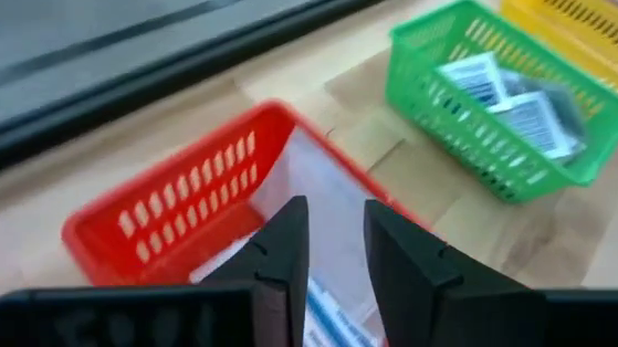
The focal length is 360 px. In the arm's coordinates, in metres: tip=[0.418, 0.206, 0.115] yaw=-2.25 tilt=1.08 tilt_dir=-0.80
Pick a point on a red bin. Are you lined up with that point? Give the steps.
Red bin: pixel (174, 214)
Going straight down, the gripper lands at: (286, 313)
Error right in the picture ≈ -0.062 m
Error up in the picture ≈ 0.034 m
Picture right, in the arm's axes = (cos(yaw), sin(yaw)) = (cos(-2.25), sin(-2.25)) = (-0.628, -0.778)
Picture up, in the arm's axes = (-sin(yaw), cos(yaw)) = (0.778, -0.628)
Move = error right * picture right + error up * picture up = -0.062 * (-0.628, -0.778) + 0.034 * (0.778, -0.628) = (0.065, 0.027) m
Goal = tip + move = (0.418, 0.206) + (0.065, 0.027) = (0.483, 0.233) m
Length of the move = sqrt(0.065^2 + 0.027^2) = 0.070 m
Lined up (within 0.02 m)? 0.070 >= 0.02, so no
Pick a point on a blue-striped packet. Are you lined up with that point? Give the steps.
Blue-striped packet: pixel (333, 319)
Going straight down, the gripper lands at: (286, 313)
Error right in the picture ≈ 0.021 m
Error up in the picture ≈ -0.006 m
Picture right, in the arm's axes = (cos(yaw), sin(yaw)) = (cos(-2.25), sin(-2.25)) = (-0.628, -0.778)
Picture up, in the arm's axes = (-sin(yaw), cos(yaw)) = (0.778, -0.628)
Move = error right * picture right + error up * picture up = 0.021 * (-0.628, -0.778) + (-0.006) * (0.778, -0.628) = (-0.018, -0.013) m
Goal = tip + move = (0.418, 0.206) + (-0.018, -0.013) = (0.400, 0.193) m
Length of the move = sqrt((-0.018)^2 + (-0.013)^2) = 0.022 m
Lined up (within 0.02 m)? 0.022 >= 0.02, so no
